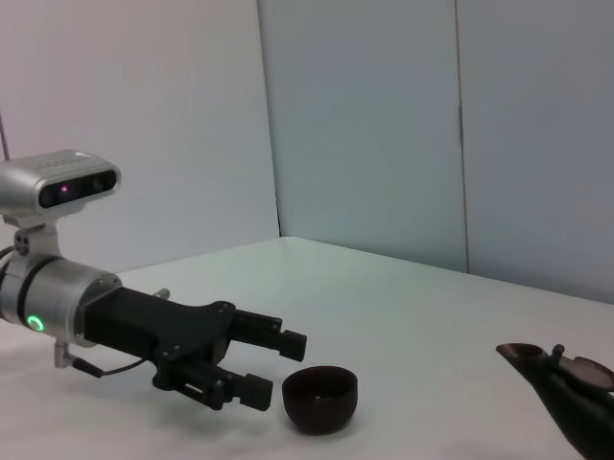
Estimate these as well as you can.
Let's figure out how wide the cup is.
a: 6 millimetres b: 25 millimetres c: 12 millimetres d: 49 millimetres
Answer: d
